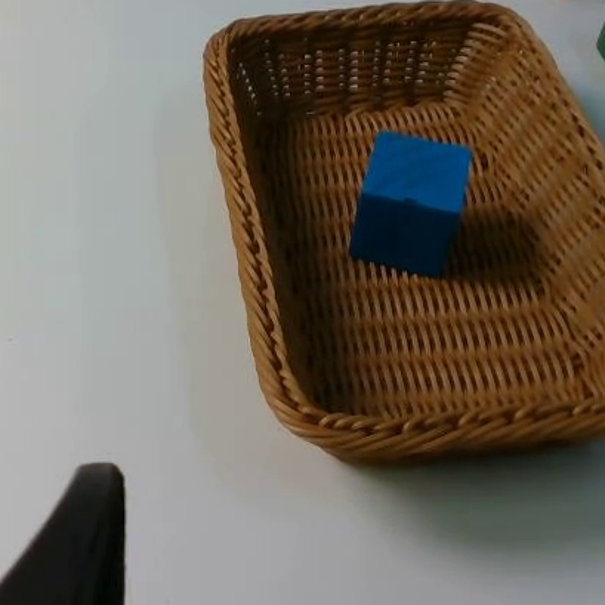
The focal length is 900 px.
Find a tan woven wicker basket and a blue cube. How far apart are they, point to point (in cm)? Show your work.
Tan woven wicker basket: pixel (509, 352), depth ≈ 46.5 cm
Blue cube: pixel (417, 176), depth ≈ 47.2 cm
Offset in the image plane ≈ 10.1 cm
Depth offset = 47.2 − 46.5 = 0.7 cm
Straight-line distance = √(offset in the image plane² + depth offset²) = √(10.1² + 0.7²) = 10.1 cm
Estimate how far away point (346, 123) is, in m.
0.585
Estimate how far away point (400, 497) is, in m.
0.425
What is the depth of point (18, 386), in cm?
47.3
